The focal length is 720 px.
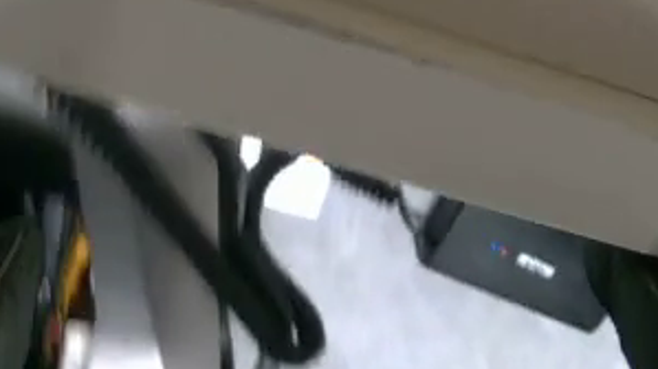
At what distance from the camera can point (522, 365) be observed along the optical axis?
3.215ft

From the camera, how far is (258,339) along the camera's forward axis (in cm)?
54.5

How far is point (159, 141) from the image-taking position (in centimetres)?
46.8

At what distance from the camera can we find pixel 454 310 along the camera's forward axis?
0.932 metres

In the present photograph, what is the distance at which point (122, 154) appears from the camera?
455mm

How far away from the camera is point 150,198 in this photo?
18.47 inches

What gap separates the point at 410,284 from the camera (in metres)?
0.910
